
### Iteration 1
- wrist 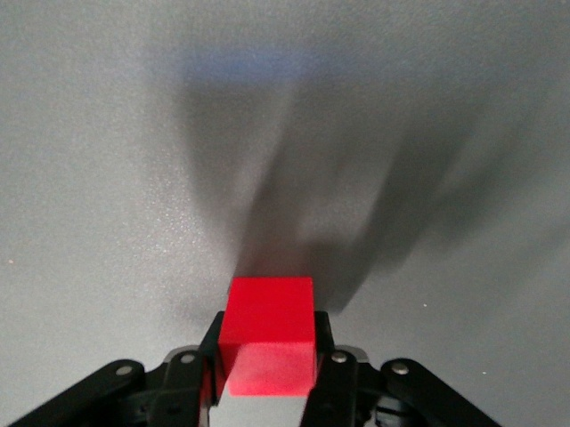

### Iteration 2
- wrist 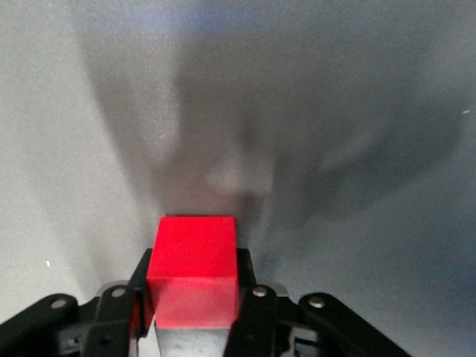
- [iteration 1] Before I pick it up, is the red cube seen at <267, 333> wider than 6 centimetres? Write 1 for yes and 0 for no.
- 0
